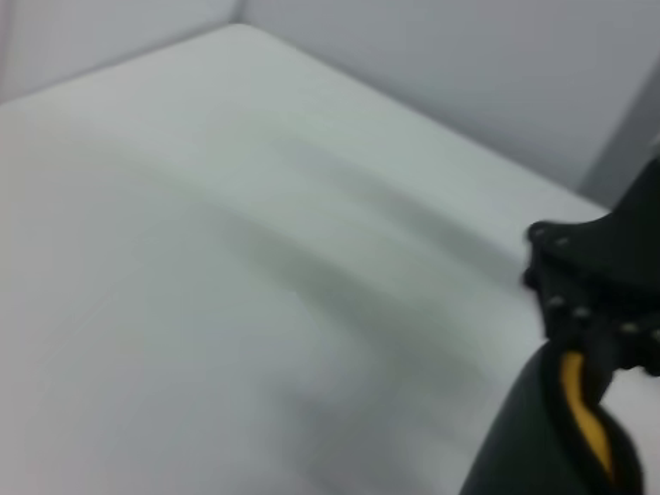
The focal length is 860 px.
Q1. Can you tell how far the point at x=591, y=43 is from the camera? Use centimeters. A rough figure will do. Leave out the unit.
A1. 80

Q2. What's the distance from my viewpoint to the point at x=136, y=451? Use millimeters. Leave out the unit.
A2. 406

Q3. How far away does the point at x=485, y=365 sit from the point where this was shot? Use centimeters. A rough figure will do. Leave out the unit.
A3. 57

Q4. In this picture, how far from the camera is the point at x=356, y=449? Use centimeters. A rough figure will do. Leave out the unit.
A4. 46

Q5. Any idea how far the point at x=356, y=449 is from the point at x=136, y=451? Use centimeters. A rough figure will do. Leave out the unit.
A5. 12

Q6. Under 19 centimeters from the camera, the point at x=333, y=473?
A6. no

